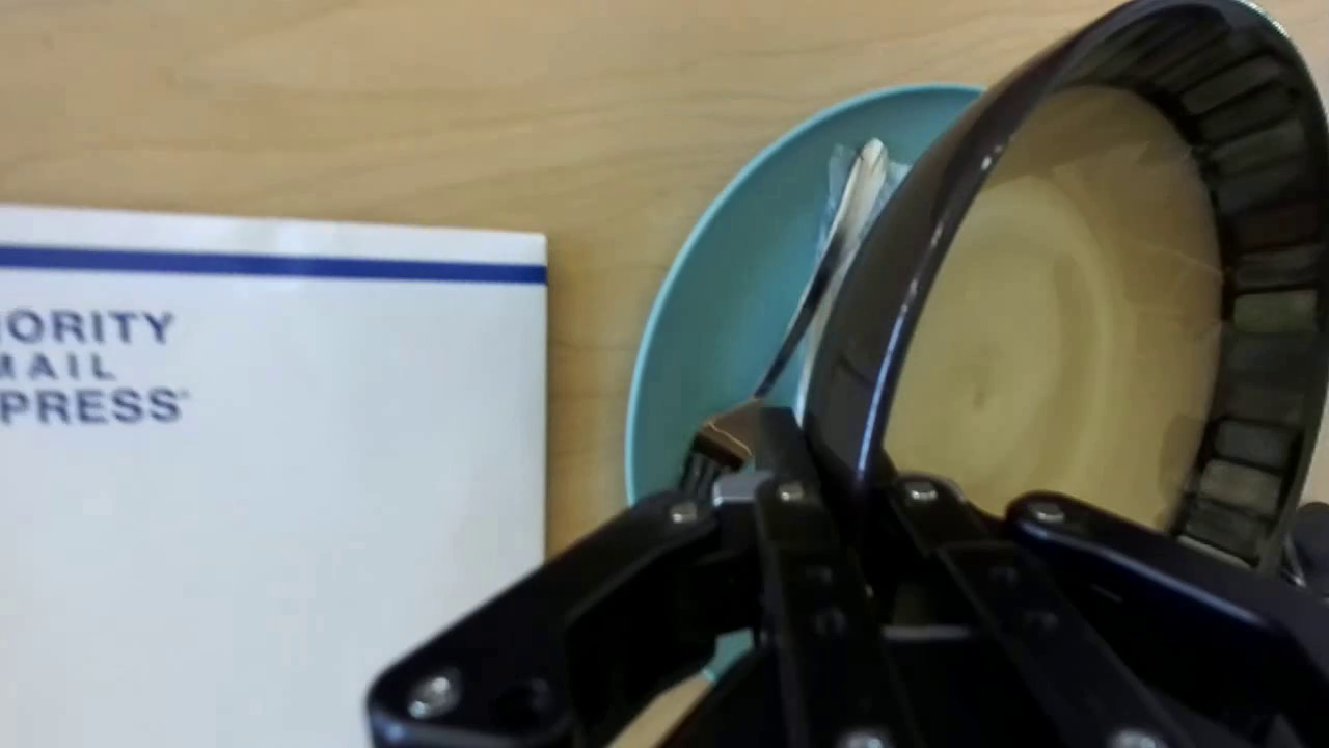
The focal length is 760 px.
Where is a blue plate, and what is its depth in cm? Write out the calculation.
Pixel: (707, 321)
Edge pixels: (625, 437), (890, 88)
Size in pixels = √((890 - 625)² + (437 - 88)²) = 438 px
True size ≈ 15.4 cm
Distance from the camera = focal length × true size / size in pixels = 760 × 15.4 / 438 = 26.7 cm
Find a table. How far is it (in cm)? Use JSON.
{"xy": [310, 115], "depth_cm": 21.9}
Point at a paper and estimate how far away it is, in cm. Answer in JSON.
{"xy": [279, 499], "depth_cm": 22.9}
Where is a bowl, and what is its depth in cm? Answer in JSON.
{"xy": [1059, 311], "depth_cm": 21.8}
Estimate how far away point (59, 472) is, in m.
0.208
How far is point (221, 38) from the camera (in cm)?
20.9
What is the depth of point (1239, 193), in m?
0.214
